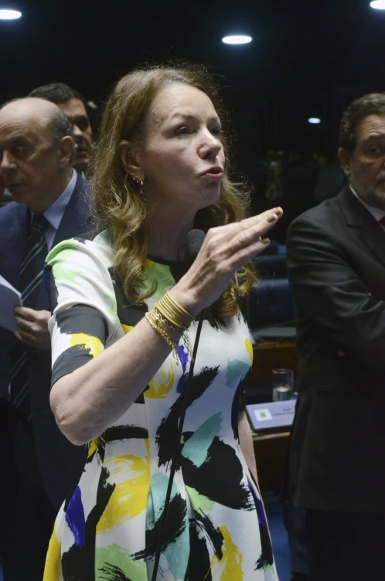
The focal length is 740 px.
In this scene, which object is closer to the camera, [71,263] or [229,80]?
[71,263]

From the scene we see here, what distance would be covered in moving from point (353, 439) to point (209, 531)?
1.01m

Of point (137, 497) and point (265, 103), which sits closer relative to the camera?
point (137, 497)

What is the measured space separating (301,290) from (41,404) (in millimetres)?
835

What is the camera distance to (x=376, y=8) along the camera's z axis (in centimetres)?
357

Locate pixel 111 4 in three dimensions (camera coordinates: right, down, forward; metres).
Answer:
(-0.37, -1.31, 3.37)

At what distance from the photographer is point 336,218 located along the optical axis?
7.55 ft

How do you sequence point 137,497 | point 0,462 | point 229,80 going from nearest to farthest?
point 137,497
point 0,462
point 229,80

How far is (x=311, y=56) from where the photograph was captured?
3783 millimetres

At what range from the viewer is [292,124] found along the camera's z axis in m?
4.16

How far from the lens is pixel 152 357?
1036mm

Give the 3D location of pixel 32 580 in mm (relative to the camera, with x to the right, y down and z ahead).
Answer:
(-476, 866, 2208)

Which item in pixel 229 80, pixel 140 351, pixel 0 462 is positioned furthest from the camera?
pixel 229 80

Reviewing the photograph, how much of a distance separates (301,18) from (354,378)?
210cm

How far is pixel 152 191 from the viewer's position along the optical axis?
139 cm

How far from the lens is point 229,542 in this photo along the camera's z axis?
4.25 ft

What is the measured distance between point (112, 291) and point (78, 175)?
43.1 inches

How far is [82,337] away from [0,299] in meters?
0.94

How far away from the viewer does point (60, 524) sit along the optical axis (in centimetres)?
130

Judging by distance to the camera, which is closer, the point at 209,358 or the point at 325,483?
the point at 209,358

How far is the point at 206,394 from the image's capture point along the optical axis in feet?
4.29

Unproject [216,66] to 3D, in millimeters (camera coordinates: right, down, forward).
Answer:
(118, -1126, 3695)

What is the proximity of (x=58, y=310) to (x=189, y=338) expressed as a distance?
0.82ft
